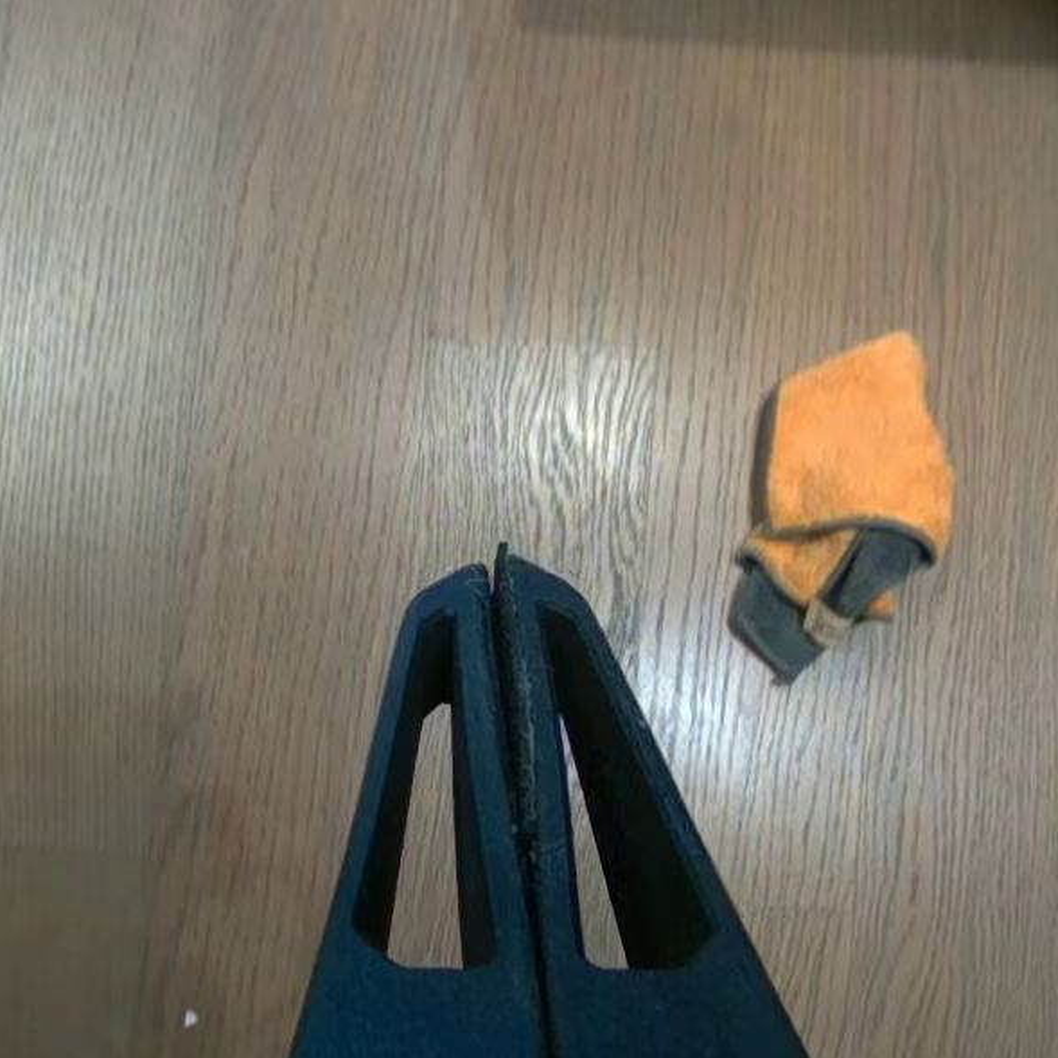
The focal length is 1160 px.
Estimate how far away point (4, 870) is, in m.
0.614
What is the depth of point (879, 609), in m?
0.572
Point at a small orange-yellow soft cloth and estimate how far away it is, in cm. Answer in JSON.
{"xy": [855, 476], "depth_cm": 58.4}
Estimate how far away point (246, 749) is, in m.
0.616
